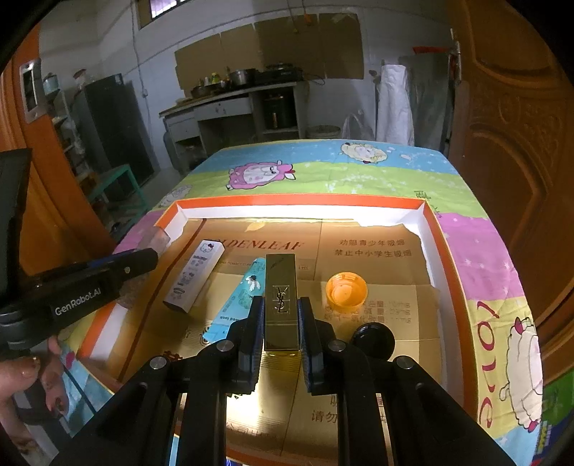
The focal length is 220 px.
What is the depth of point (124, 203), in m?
1.800
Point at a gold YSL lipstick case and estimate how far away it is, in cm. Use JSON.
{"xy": [282, 301], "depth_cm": 11.7}
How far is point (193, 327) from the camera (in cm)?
16.2
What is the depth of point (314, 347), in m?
0.079
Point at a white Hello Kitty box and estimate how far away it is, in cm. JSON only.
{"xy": [194, 276], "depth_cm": 18.3}
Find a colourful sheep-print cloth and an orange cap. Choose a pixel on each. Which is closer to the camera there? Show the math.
Colourful sheep-print cloth: pixel (359, 168), depth ≈ 32.5 cm
Orange cap: pixel (346, 292), depth ≈ 15.7 cm
Comparison: 15.7 < 32.5
Closer to the camera: orange cap
